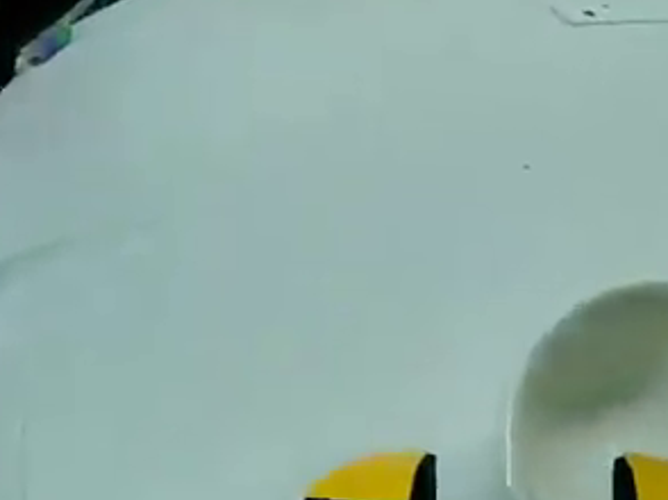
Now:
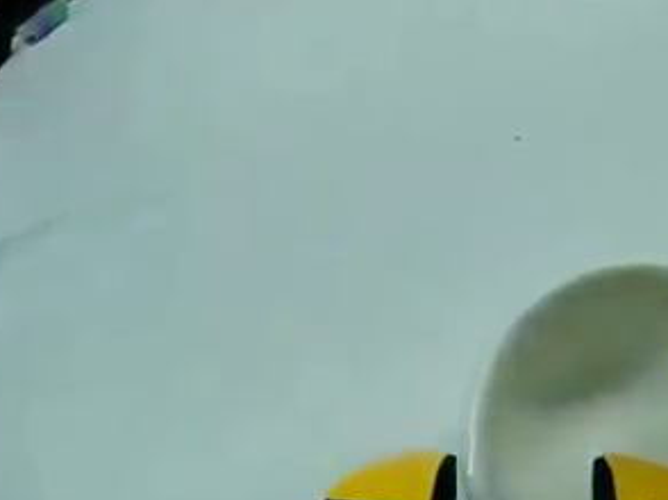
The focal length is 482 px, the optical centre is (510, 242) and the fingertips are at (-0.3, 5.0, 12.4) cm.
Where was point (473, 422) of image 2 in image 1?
[508, 433]
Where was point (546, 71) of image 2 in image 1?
[550, 100]
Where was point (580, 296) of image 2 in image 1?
[599, 312]
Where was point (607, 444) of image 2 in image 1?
[631, 448]
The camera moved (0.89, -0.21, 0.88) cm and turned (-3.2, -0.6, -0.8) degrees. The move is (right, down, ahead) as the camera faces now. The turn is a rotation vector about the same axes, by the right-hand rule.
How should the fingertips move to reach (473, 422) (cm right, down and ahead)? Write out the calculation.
Match in image 1: (508, 433)
Lens distortion: small
Corrected for the turn = (508, 433) rotated by (3.2, 0.6, 0.8) degrees = (511, 402)
Parallax in x = 511 - 473 = 38 px
Pixels from centre = 511 - 510 = 1 px
Depth = (focal length * move right - pixels from centre * move ahead) / parallax = (482 * 0.89 - 1 * 0.88) / 38 = (428.98 - 0.88) / 38 = 428.1 / 38 = 11.3 cm
Right of the camera ≈ -0.9 cm
Down from the camera ≈ 4.5 cm
Offset = (right, down, depth) - fingertips = (-0.9, 4.5, 11.3) - (-0.3, 5.0, 12.4) = (-0.6, -0.5, -1.1) cm
Would the fingertips close on that exact spot? yes
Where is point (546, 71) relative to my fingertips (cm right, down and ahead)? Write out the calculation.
Match in image 1: (550, 100)
Lens distortion: small
Corrected for the turn = (550, 100) rotated by (3.2, 0.6, 0.8) degrees = (558, 71)
Parallax in x = 558 - 546 = 12 px
Pixels from centre = 558 - 510 = 48 px
Depth = (focal length * move right - pixels from centre * move ahead) / parallax = (482 * 0.89 - 48 * 0.88) / 12 = (428.98 - 42.24) / 12 = 386.74 / 12 = 32.2 cm
Right of the camera ≈ 2.5 cm
Down from the camera ≈ -12.0 cm
Offset = (right, down, depth) - fingertips = (2.5, -12.0, 32.2) - (-0.3, 5.0, 12.4) = (2.8, -17.0, 19.8) cm
Would the fingertips close on that exact spot? no
